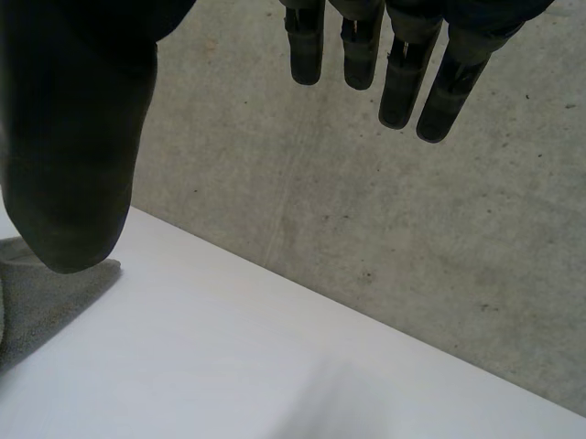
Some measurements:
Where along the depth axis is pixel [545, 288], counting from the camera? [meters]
Around 0.573 meters.
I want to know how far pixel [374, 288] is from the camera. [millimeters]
Maybe 685 millimeters.
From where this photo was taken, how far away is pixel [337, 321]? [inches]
Somewhere near 25.3 inches.
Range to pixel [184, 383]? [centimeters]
About 40.1 centimeters from the camera.
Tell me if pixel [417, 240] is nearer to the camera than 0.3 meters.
No.
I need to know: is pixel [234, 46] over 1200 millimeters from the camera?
No.
